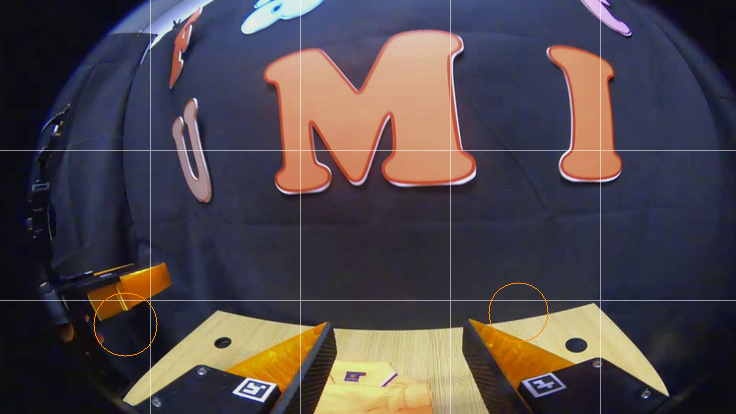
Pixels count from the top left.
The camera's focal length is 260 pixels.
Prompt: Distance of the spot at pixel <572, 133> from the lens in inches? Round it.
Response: 12

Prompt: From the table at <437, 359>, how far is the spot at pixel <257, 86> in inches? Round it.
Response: 28

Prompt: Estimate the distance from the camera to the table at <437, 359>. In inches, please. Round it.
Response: 16

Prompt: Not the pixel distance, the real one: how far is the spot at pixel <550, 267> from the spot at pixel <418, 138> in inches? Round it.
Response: 15

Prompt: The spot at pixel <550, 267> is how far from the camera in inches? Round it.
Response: 15

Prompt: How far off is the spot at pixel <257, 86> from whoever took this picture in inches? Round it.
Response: 16

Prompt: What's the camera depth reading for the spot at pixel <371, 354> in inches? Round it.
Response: 18

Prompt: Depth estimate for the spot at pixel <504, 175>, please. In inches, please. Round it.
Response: 14

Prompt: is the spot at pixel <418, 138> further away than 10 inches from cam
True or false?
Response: true

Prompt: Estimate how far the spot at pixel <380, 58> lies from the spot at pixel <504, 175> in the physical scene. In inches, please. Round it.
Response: 12

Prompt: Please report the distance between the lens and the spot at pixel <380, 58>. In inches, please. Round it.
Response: 14

